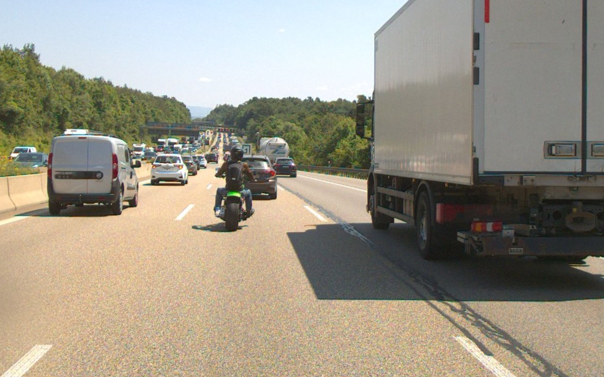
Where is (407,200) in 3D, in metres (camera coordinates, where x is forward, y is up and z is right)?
(15.41, -0.20, 1.98)

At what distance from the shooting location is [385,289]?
9.46 metres

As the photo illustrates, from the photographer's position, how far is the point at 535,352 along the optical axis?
6548mm

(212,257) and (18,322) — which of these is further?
(212,257)

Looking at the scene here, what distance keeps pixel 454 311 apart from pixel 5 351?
4188mm

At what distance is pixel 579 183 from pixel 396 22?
6099 millimetres

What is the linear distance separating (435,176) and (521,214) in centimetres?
230

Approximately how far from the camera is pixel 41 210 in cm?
2114

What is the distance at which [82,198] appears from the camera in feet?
61.8

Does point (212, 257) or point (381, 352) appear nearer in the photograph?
point (381, 352)

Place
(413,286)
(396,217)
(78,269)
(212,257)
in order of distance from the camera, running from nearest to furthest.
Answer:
(413,286) < (78,269) < (212,257) < (396,217)

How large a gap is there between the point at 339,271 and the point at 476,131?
2665 millimetres

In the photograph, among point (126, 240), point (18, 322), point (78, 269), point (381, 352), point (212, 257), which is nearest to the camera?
point (381, 352)

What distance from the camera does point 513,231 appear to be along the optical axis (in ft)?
30.0

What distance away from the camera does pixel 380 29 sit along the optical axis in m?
16.2

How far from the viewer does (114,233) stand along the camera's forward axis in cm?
1534

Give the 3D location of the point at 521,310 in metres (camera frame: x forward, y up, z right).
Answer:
(8.22, -1.16, 2.17)

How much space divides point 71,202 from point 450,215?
10630 millimetres

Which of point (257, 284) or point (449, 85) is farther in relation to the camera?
point (449, 85)

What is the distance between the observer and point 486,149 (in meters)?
9.10

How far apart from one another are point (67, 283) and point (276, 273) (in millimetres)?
2648

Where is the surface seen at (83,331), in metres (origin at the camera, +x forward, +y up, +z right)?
(7.04, -1.18, -1.89)

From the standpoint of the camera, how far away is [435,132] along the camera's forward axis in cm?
1152
